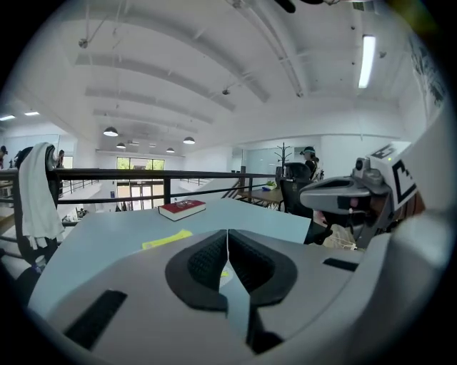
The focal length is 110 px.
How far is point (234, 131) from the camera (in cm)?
431.7
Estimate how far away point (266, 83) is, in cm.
241.2
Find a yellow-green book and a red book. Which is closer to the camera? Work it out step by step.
Yellow-green book: pixel (165, 239), depth ≈ 33.4 cm
Red book: pixel (181, 209), depth ≈ 58.8 cm
Comparison: 33.4 < 58.8
Closer: yellow-green book
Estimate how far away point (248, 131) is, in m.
3.89
